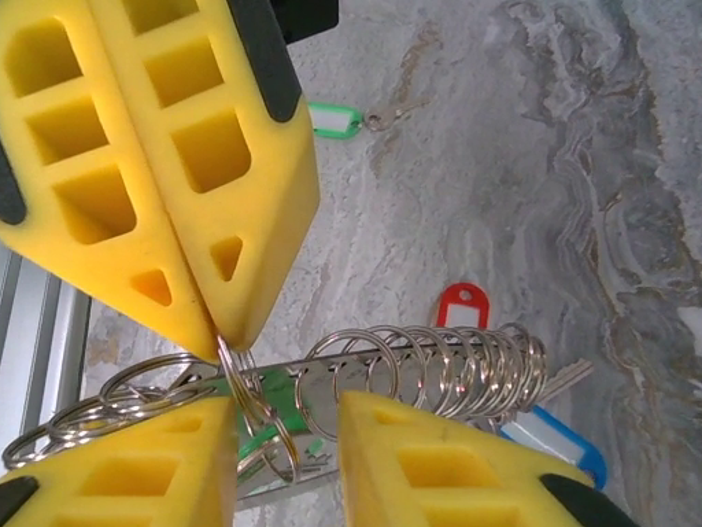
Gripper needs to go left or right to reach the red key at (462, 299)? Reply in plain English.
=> In this image, the red key at (462, 299) sits on the gripper's right.
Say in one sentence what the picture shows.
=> The picture shows yellow gripper fingers holding a metal ring near a row of silver rings, with coloured key tags on a grey marbled surface.
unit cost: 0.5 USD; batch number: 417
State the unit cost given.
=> 0.5 USD
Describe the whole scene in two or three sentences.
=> Yellow gripper fingers with black parts are seen close up, with the upper pair holding a metal ring above a grey marbled surface. Below them, many silver rings are gathered along a metal strip. Green, red and blue tags are also in view, and a key lies beside the green tag near the top.
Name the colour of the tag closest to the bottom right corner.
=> Blue, with a white label
